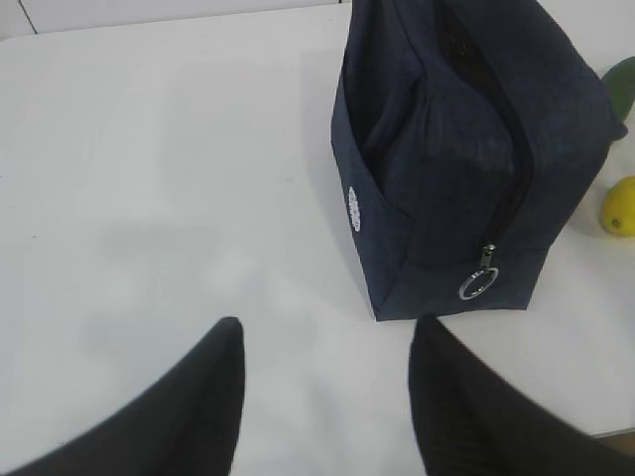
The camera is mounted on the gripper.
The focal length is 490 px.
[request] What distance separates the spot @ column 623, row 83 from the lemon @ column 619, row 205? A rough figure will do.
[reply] approx. 168 mm
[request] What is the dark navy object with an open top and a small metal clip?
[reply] A fabric bag
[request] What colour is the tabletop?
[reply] White
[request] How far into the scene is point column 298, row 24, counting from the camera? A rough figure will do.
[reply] approx. 602 mm
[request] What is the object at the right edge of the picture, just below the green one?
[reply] It is a rounded yellow object that looks like a lemon.
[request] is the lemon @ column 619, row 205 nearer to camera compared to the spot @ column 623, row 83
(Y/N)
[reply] Y
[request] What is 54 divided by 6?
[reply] Nine
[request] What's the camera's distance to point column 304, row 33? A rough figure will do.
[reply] approx. 591 mm
